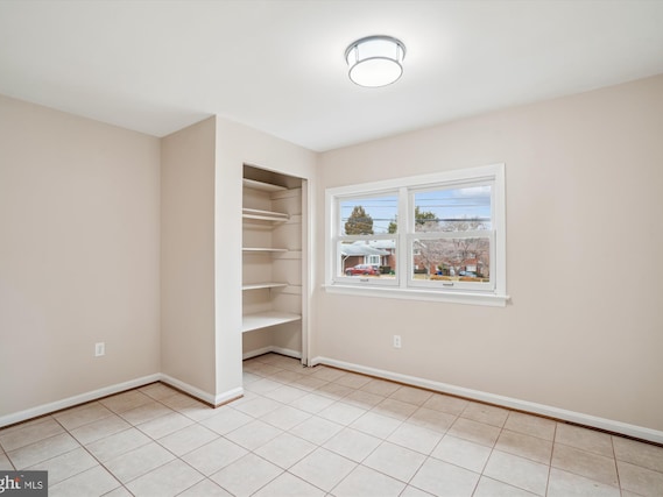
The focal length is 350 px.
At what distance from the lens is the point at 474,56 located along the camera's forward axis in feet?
6.83

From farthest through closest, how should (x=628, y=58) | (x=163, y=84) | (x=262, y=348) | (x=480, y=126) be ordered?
(x=262, y=348) > (x=480, y=126) > (x=163, y=84) > (x=628, y=58)

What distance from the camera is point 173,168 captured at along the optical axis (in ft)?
11.5

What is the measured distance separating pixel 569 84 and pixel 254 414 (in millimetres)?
3428

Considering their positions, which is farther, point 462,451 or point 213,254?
point 213,254

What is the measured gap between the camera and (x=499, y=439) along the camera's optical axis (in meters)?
2.38

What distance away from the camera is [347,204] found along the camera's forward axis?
399cm

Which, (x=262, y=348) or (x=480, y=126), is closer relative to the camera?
(x=480, y=126)

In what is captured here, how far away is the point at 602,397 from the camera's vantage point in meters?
2.44

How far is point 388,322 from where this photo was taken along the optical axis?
11.5 feet

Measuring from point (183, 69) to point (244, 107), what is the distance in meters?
0.64

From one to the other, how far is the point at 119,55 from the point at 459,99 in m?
2.34

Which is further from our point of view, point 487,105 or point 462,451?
point 487,105

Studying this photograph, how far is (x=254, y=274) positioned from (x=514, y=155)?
315 centimetres

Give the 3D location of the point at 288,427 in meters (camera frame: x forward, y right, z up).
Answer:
(2.61, -0.32, -1.34)

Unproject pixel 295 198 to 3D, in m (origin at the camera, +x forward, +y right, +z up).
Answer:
(4.37, -0.45, 0.63)

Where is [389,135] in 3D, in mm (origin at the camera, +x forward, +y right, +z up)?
(3502, 593, 1144)

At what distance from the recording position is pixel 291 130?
340 cm

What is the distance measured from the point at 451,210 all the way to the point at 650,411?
6.64 feet

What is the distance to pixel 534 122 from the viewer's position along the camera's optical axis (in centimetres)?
271

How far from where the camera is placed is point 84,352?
122 inches

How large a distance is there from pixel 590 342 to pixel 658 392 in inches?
18.2

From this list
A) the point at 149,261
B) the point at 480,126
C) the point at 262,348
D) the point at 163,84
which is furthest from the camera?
the point at 262,348
